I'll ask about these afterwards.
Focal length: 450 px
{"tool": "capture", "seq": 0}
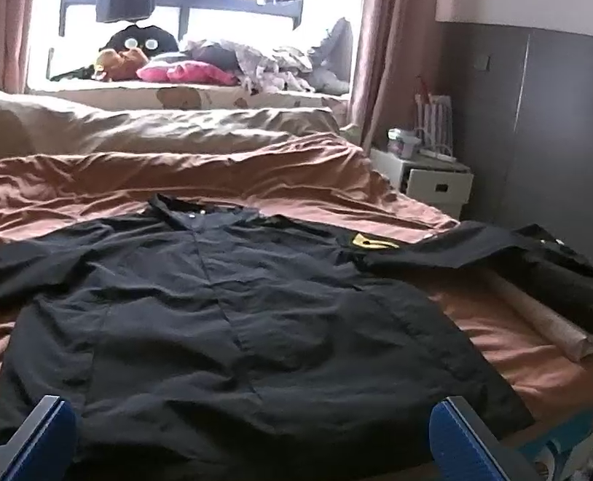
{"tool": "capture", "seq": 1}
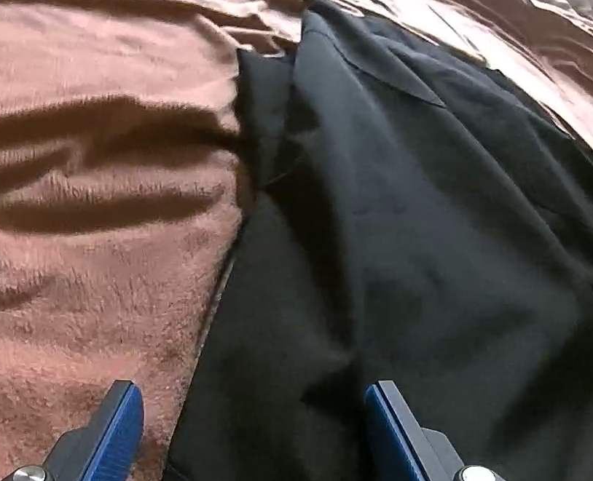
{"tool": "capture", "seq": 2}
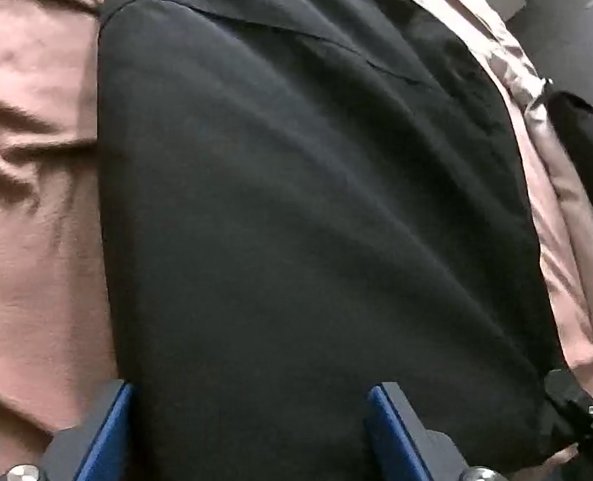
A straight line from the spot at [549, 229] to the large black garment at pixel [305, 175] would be 0.4 m long.
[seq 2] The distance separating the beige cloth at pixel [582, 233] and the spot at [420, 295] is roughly 0.4 m.
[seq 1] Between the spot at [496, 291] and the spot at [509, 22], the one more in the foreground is the spot at [496, 291].
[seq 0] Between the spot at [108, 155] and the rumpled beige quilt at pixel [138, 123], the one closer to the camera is the spot at [108, 155].
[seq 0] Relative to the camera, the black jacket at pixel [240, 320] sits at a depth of 0.6 m.
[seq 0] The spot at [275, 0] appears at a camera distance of 2.2 m.
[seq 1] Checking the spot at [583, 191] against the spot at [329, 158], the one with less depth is the spot at [329, 158].
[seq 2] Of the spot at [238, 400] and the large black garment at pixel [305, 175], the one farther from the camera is the large black garment at pixel [305, 175].
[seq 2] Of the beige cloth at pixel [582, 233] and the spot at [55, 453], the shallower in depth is the spot at [55, 453].
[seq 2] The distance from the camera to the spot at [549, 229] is 0.4 m.
